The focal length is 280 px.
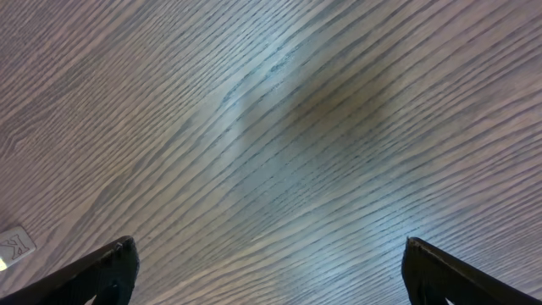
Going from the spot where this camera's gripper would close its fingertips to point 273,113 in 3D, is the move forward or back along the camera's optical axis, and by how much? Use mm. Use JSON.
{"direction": "forward", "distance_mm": 123}

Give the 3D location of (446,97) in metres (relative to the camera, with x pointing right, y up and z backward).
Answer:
(0.130, 0.039, -0.199)

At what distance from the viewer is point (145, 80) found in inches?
8.78

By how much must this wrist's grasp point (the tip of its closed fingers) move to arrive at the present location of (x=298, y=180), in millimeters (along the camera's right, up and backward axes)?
(25, 10, -136)

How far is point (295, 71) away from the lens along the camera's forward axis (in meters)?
0.207

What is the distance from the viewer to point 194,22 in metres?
0.206

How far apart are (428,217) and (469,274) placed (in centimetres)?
18.1

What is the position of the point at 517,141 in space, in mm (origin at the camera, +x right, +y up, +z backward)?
(184, 7, -202)

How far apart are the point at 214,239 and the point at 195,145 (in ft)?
0.299

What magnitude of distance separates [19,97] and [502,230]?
16.80 inches

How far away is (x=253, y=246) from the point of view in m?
0.254

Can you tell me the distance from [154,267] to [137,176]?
0.097 meters

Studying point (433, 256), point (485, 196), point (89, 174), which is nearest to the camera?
point (433, 256)

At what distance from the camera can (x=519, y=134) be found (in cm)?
20.0

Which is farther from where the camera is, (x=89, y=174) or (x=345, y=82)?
(x=89, y=174)

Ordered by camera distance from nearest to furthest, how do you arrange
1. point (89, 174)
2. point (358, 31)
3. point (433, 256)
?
point (433, 256) < point (358, 31) < point (89, 174)

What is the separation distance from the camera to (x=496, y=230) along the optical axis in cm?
22.2

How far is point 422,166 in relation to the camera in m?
0.215

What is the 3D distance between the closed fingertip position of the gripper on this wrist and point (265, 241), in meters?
0.163

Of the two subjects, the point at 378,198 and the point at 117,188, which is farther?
the point at 117,188

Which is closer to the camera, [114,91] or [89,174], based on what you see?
[114,91]

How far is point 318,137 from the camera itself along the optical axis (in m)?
0.219

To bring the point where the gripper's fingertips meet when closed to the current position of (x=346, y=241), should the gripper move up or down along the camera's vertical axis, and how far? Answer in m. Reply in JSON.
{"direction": "down", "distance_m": 0.044}

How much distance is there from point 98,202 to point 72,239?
0.190ft

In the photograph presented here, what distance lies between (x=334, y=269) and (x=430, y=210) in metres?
0.097

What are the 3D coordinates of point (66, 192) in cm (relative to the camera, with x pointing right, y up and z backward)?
(-19.5, -4.0, -26.2)

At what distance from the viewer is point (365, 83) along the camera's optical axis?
20.3 cm
